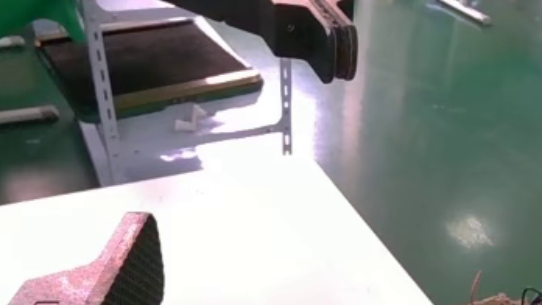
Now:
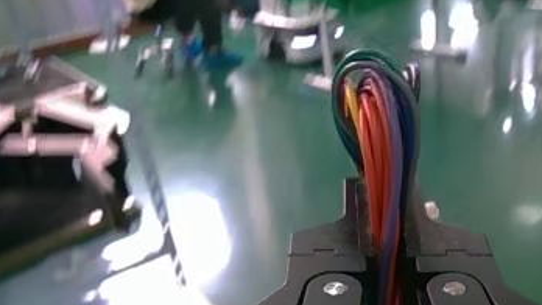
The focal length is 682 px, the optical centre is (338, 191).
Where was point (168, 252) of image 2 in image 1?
[281, 130]
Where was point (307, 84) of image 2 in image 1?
[436, 0]
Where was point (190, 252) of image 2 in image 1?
[293, 136]
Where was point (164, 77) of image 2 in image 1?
out of view
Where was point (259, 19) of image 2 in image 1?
out of view
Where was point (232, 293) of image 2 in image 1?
hidden
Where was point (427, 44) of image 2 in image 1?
out of view
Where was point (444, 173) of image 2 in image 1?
out of view
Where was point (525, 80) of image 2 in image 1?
out of view
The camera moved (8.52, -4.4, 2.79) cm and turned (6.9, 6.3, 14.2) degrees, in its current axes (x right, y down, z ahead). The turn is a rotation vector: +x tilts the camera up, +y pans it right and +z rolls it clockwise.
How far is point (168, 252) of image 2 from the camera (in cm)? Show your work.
In image 1: (281, 130)
Lens distortion: small
Corrected for the turn = (281, 130) rotated by (-6.9, -6.3, -14.2) degrees = (202, 237)
Shift in x = 202 − 168 = 34 px
Pixels from centre = 202 − 338 = -136 px
Depth = (focal length × move right − pixels from centre × move ahead) ÷ shift = (682 × 8.52 − (-136) × 2.79) ÷ 34 = (5810.64 − (-379.44)) ÷ 34 = 6190.08 ÷ 34 = 182.1 cm
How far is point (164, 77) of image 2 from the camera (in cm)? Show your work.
In image 1: out of view, so can't triangulate
Depth ≈ 429.0 cm
